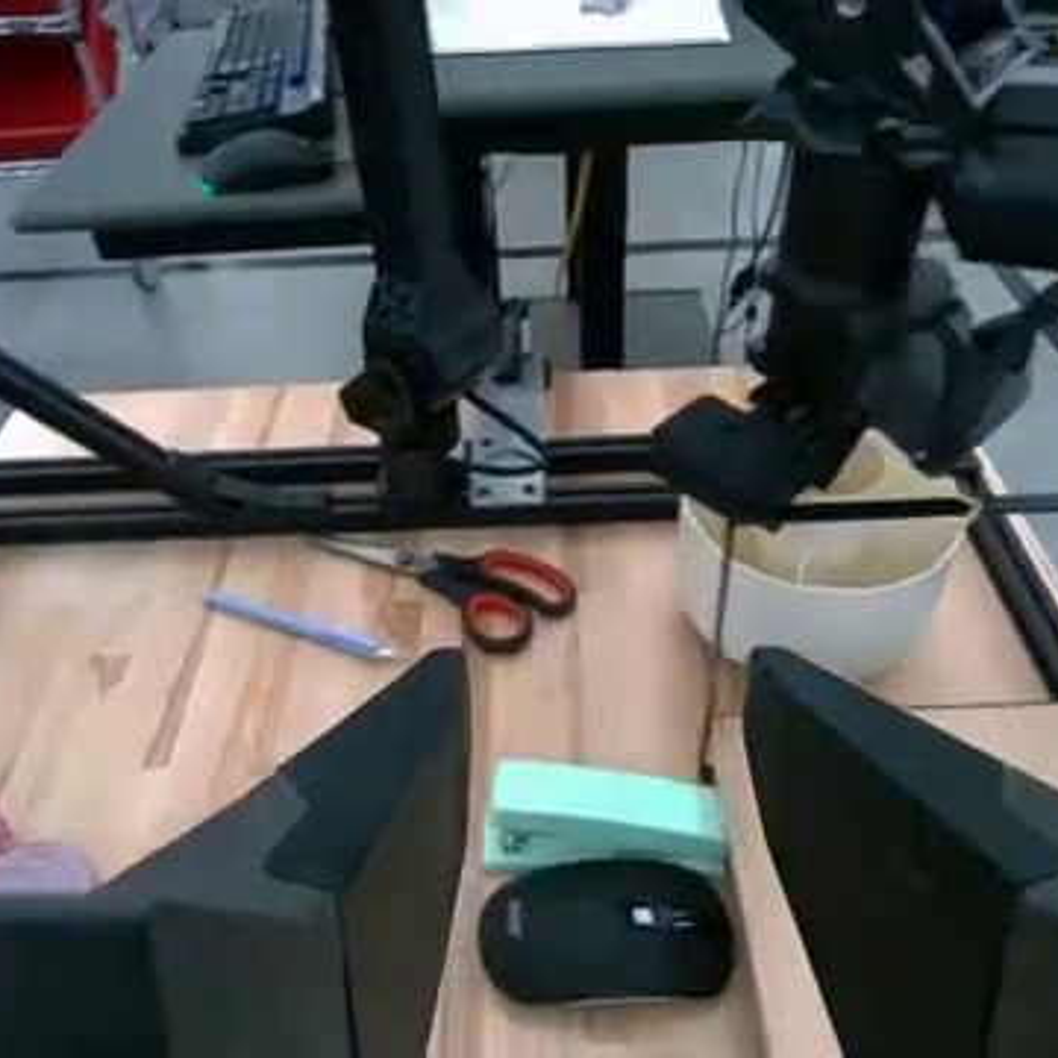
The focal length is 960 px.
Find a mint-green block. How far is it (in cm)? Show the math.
Pixel: (606, 809)
Endpoints: (491, 795), (724, 827)
Span in pixels = sqrt((724 - 491)^2 + (827 - 795)^2) = 235 px
Real span ≈ 10.9 cm
Depth = focal length * real span / span in pixels = 960 * 10.9 / 235 = 44.5 cm
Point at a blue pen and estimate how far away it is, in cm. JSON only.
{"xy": [345, 642], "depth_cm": 58.5}
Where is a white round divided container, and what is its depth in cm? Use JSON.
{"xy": [821, 618], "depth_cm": 50.1}
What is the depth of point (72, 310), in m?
2.676
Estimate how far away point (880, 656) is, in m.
0.529
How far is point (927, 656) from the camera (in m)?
0.562
